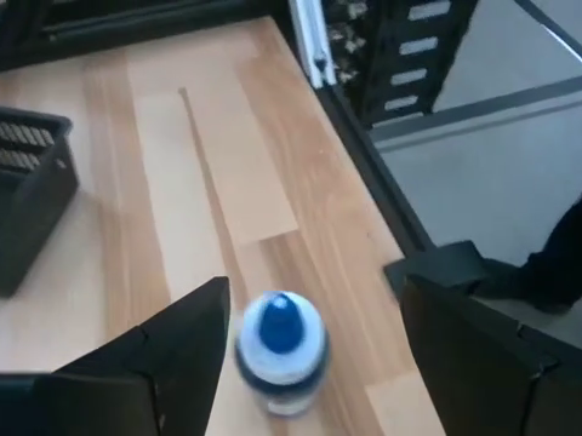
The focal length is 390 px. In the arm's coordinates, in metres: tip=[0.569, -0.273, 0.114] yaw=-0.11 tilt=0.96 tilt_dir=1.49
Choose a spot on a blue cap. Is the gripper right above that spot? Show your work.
Blue cap: at (281, 342)
Where the gripper would land: (319, 315)
Error right in the image ≈ -0.012 m
Error up in the image ≈ -0.009 m
Image right, in the arm's axes = (cos(yaw), sin(yaw)) = (cos(-0.11), sin(-0.11)) = (0.994, -0.110)
Image up, in the arm's axes = (-sin(yaw), cos(yaw)) = (0.110, 0.994)
Move = error right × image right + error up × image up = -0.012 × (0.994, -0.110) + (-0.009) × (0.110, 0.994) = (-0.013, -0.008) m
Goal = tip + move = (0.569, -0.273) + (-0.013, -0.008) = (0.556, -0.281) m
Length of the move = √((-0.013)² + (-0.008)²) = 0.015 m
Lined up (within 0.02 m)? 0.015 < 0.02, so yes
